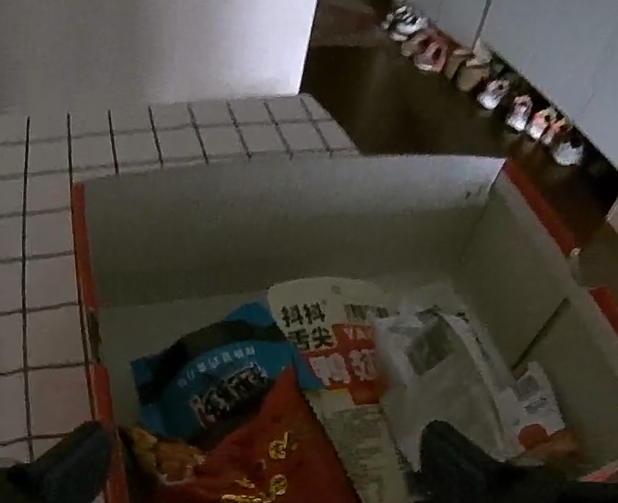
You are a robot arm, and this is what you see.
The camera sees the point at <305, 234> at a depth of 368 mm.
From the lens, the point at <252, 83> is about 1299 mm away.
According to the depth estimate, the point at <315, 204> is 354 mm from the camera.
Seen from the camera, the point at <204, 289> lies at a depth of 371 mm.
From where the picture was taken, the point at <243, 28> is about 1186 mm away.
